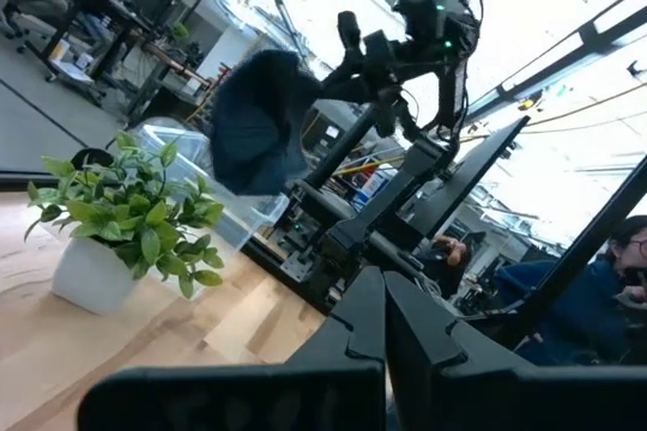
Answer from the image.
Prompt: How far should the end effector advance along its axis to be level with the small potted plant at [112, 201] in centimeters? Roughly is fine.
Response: 22 cm

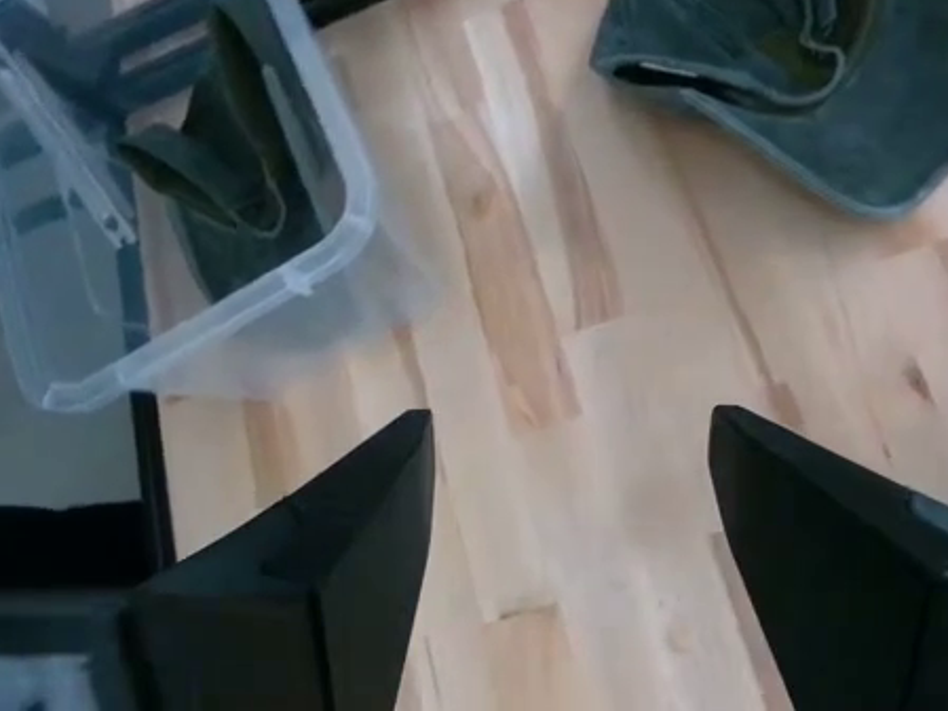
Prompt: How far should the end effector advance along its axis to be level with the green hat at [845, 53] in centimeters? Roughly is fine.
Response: 32 cm

